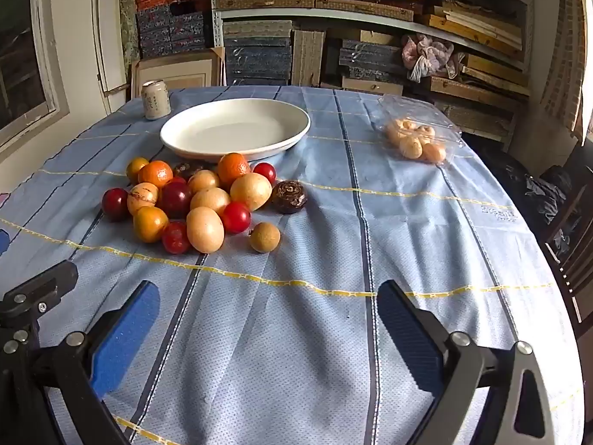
Does the small brown kiwi-like fruit near (265, 237) come in wider than 14 millimeters? Reply YES or NO.
YES

in the image, relative to the small brown kiwi-like fruit near (265, 237), is the red tomato near (174, 237) left or right?
left

